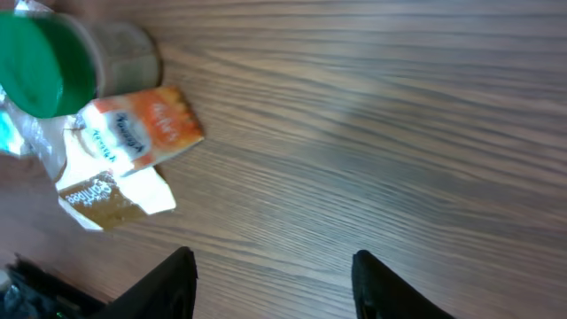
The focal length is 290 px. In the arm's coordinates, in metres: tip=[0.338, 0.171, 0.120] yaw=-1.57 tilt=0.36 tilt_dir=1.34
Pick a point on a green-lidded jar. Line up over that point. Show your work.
Green-lidded jar: pixel (48, 75)
Spot straight below the gripper: (343, 150)
Offset right in the image ≈ -0.170 m
Offset up in the image ≈ 0.053 m
Image right, in the arm's axes = (cos(yaw), sin(yaw)) = (cos(-1.57), sin(-1.57)) = (0.001, -1.000)
Image up, in the arm's axes = (-sin(yaw), cos(yaw)) = (1.000, 0.001)
Move = offset right × image right + offset up × image up = -0.170 × (0.001, -1.000) + 0.053 × (1.000, 0.001) = (0.053, 0.170) m
Target = tip + move = (0.338, 0.171) + (0.053, 0.170) = (0.391, 0.341) m
Length of the move = √(0.053² + 0.170²) = 0.178 m
Lined up to begin with (within 0.02 m)? 0.178 ≥ 0.02, so no
